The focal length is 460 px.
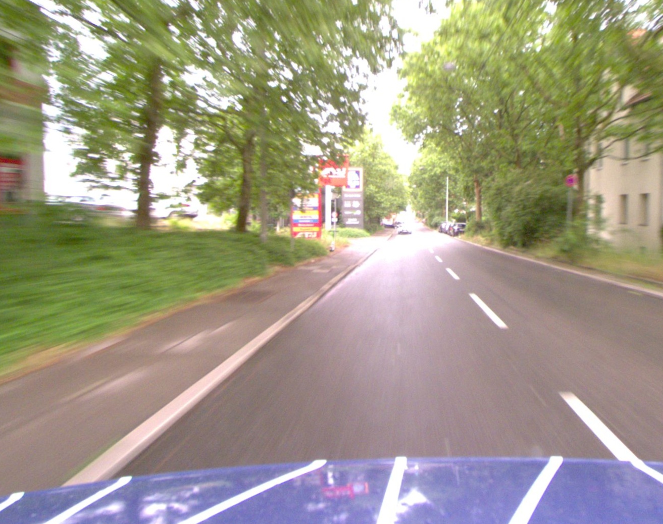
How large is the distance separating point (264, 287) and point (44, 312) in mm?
5882

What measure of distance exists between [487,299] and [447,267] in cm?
711

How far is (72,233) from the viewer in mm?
9319

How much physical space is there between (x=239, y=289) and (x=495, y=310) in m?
5.68

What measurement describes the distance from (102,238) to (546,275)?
36.9 feet

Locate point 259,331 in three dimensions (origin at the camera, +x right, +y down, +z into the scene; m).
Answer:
(-1.00, 1.03, 7.29)

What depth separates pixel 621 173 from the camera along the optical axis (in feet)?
73.6

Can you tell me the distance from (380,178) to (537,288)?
4419cm

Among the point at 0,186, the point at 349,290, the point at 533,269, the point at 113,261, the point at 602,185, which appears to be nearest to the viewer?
the point at 113,261

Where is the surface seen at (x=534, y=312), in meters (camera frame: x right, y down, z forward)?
(3.75, 0.93, 8.01)

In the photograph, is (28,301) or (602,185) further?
(602,185)

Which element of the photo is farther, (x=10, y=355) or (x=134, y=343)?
(x=134, y=343)

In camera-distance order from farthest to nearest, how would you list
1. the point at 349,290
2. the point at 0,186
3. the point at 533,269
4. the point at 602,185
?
1. the point at 602,185
2. the point at 0,186
3. the point at 533,269
4. the point at 349,290

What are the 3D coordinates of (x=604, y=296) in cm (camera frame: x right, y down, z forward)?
(595, 76, 923)

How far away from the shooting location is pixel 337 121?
19.3m

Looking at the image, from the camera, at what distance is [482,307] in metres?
8.74

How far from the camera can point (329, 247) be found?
25932 millimetres

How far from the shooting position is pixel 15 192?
1757 cm

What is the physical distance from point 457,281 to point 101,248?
336 inches

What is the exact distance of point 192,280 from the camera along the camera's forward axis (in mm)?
9965

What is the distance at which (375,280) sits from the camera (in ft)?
44.4

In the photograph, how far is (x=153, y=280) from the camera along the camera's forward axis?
866cm

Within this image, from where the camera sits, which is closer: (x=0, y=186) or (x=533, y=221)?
(x=0, y=186)
